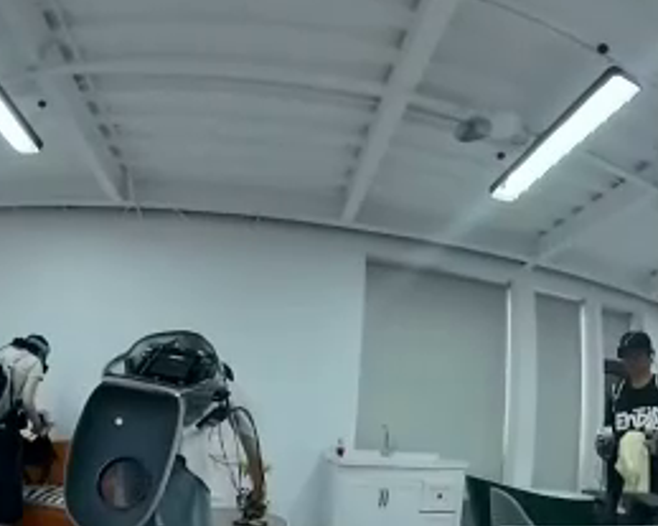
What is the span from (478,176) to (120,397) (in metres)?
2.736

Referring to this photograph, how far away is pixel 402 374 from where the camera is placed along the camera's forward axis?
3.085 metres

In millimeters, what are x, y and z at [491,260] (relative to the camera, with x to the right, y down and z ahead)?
(1571, -80, 3678)

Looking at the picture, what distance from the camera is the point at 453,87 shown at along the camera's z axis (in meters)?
2.160

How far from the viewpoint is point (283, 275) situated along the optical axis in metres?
3.170

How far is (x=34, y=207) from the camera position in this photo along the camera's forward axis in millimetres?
3016

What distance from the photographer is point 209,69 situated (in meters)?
2.080

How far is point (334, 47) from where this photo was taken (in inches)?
78.40

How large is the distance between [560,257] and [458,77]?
7.760 feet

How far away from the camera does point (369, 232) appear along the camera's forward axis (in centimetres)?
348.2

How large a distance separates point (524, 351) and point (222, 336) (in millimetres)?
2738

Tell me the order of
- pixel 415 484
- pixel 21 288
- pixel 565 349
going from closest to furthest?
1. pixel 415 484
2. pixel 21 288
3. pixel 565 349

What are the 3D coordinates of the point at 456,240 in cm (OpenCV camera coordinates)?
(110.4, -23.1, 338.7)

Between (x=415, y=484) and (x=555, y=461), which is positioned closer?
(x=415, y=484)

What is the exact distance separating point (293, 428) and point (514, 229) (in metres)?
2.651

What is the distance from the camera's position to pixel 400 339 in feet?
10.514

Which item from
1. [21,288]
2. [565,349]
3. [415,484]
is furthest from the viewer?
[565,349]

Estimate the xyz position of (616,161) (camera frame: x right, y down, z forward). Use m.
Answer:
(1.933, -0.820, 2.410)

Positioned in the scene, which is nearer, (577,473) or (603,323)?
(577,473)

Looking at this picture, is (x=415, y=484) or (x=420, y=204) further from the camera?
(x=420, y=204)

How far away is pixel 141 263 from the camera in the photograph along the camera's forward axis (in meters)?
2.996

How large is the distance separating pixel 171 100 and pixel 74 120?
0.595m

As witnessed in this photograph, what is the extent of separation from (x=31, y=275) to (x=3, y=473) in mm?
1734
